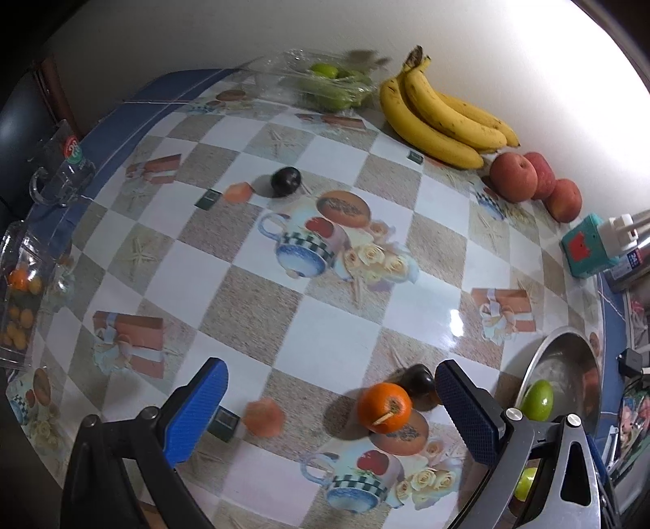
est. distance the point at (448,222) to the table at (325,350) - 7.2 in.
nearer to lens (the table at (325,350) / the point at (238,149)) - The table at (325,350).
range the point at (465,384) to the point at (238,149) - 11.9 in.
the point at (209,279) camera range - 7.6 in.
